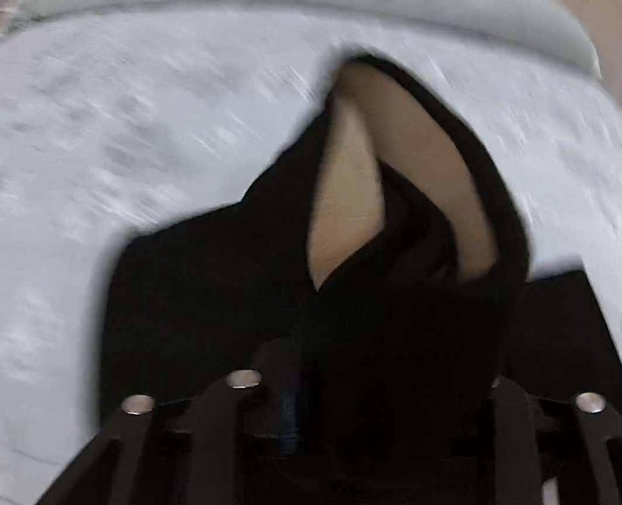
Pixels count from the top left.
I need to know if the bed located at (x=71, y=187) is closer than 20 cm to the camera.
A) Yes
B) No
B)
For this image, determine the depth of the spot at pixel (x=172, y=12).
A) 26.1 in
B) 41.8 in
A)
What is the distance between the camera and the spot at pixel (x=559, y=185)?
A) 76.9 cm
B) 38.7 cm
B)
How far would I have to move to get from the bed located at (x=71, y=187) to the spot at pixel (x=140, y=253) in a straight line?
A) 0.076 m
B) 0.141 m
B)
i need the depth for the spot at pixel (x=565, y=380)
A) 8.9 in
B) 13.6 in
A)
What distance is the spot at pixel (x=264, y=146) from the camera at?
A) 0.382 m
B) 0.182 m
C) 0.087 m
A)
